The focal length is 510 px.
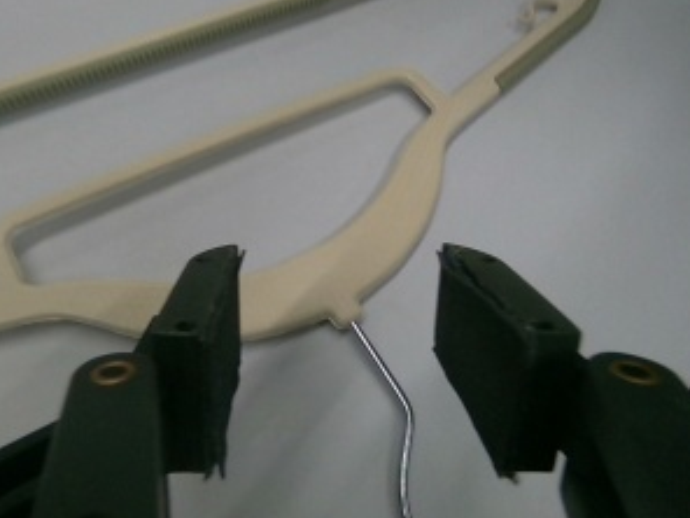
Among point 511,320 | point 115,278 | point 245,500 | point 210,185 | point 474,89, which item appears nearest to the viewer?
point 511,320

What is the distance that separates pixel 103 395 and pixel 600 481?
0.062 m

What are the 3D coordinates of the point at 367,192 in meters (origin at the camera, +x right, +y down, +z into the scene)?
(0.007, -0.021, 0.164)

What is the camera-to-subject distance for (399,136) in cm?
17.8

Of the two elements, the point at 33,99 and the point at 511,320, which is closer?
the point at 511,320

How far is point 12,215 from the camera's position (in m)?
0.138

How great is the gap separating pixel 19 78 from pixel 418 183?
0.468ft

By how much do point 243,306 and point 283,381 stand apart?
23 millimetres

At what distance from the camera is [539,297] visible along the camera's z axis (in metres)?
0.084

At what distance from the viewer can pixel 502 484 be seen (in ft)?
0.408

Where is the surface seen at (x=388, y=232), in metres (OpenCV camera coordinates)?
(0.012, -0.008, 0.155)

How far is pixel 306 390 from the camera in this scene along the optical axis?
0.421 ft

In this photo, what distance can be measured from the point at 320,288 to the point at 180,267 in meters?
0.040

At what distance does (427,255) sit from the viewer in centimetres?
15.5

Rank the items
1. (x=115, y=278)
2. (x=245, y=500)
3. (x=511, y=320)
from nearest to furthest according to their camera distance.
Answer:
(x=511, y=320) < (x=245, y=500) < (x=115, y=278)

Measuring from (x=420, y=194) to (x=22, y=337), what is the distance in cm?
12.2

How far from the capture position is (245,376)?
12.8 cm

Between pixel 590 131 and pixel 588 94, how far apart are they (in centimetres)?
2.0

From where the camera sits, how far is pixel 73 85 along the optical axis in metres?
0.168

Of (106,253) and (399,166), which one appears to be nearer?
(106,253)

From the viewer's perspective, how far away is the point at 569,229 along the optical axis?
16.7 cm

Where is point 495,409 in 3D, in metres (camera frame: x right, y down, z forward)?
(0.023, 0.024, 0.082)

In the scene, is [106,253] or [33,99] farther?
[33,99]
